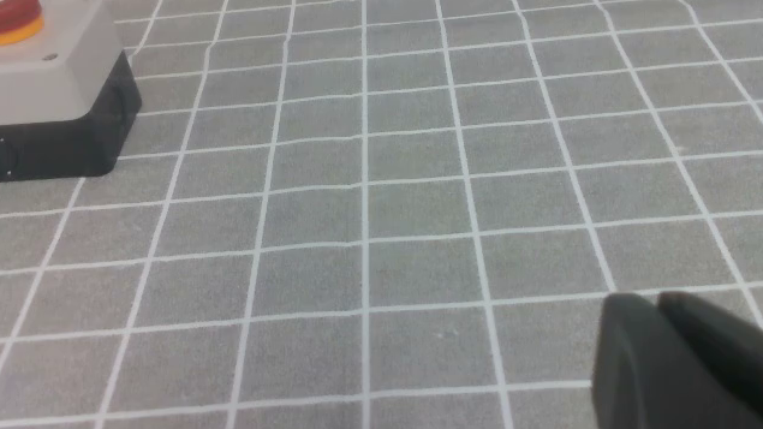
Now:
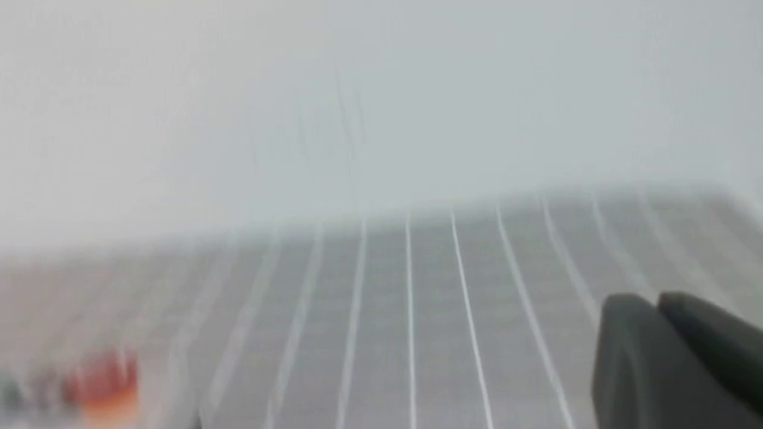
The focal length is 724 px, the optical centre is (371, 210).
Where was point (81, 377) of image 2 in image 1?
out of view
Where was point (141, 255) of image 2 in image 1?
out of view
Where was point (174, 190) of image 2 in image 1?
out of view
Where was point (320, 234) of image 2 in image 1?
out of view
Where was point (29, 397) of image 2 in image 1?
out of view
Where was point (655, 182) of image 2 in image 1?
out of view
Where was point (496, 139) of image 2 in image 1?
out of view
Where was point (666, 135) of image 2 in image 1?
out of view
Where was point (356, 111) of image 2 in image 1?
out of view
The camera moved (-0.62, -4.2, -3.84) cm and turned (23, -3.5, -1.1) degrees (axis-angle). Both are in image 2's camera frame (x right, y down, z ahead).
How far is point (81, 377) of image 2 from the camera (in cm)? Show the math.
In image 1: out of view, so can't triangulate
Estimated depth: about 39.3 cm
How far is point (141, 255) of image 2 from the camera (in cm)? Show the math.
In image 1: out of view, so can't triangulate
Estimated depth: about 80.2 cm
